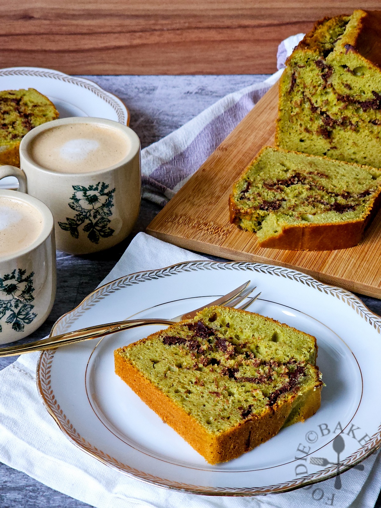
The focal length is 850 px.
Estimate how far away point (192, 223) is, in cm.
57.7
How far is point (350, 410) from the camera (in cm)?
43.1
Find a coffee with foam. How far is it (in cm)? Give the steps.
Position in the image: (79, 148)
Edges: (28, 151), (129, 146)
Span in the image = sqrt((129 - 28)^2 + (151 - 146)^2) = 101 px
Real span ≈ 6.2 cm
Distance = focal length * real span / span in the image = 850 * 6.2 / 101 = 52.2 cm
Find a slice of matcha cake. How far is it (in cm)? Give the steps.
Position in the image: (225, 379)
Edges: (116, 372), (321, 384)
Span in the image = sqrt((321 - 116)^2 + (384 - 372)^2) = 205 px
Real span ≈ 10.6 cm
Distance = focal length * real span / span in the image = 850 * 10.6 / 205 = 44.0 cm
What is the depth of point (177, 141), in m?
0.673
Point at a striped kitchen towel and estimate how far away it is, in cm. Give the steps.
Position in the image: (201, 136)
Edges: (143, 192), (303, 35)
Span in the image = sqrt((303 - 143)^2 + (192 - 35)^2) = 224 px
Real span ≈ 17.7 cm
Distance = focal length * real span / span in the image = 850 * 17.7 / 224 = 67.2 cm
